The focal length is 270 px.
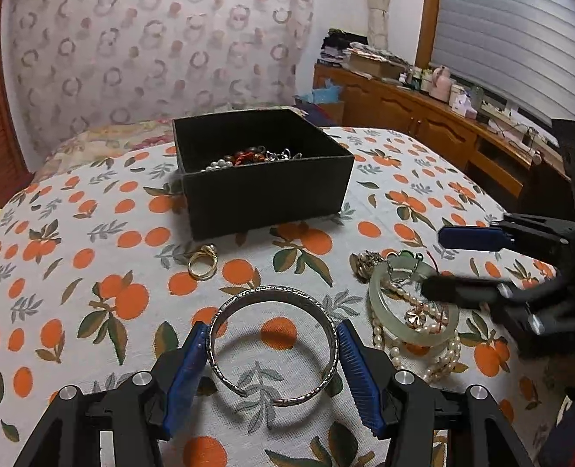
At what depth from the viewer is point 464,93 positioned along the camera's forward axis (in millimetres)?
1201

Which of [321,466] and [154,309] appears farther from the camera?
[154,309]

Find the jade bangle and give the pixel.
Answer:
[376,299]

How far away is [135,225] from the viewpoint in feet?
0.65

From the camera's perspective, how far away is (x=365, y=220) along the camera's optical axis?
0.24 m

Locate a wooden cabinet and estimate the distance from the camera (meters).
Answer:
[426,118], 1.277 meters

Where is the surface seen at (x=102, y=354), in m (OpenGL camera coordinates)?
(-0.107, -0.068, -0.116)

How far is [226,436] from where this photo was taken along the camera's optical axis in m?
0.10

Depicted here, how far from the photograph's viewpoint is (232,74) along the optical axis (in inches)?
70.41

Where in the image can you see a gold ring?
(202, 263)

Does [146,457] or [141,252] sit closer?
[146,457]

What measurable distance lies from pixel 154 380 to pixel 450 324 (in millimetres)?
172

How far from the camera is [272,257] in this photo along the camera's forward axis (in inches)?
7.46

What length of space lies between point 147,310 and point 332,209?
0.542 ft

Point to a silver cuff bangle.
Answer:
(274, 299)

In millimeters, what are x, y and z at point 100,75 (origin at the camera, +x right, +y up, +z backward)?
(-1277, 1160, -1299)

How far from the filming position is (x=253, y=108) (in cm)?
203.2

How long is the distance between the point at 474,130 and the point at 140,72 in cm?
209.6

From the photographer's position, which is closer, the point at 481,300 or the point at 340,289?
the point at 481,300

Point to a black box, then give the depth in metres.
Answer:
[266, 192], 0.189 metres

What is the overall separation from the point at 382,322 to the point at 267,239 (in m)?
0.10

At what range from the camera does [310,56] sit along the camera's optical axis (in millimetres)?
1948
